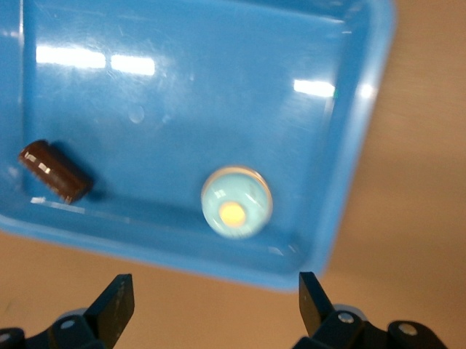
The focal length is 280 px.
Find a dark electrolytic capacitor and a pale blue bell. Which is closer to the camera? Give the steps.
Dark electrolytic capacitor: at (56, 171), depth ≈ 25.7 cm
Pale blue bell: at (236, 201), depth ≈ 23.2 cm
Depths: 23.2 < 25.7
Answer: pale blue bell
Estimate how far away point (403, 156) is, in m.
0.25
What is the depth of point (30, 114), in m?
0.27
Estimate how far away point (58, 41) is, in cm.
25.3
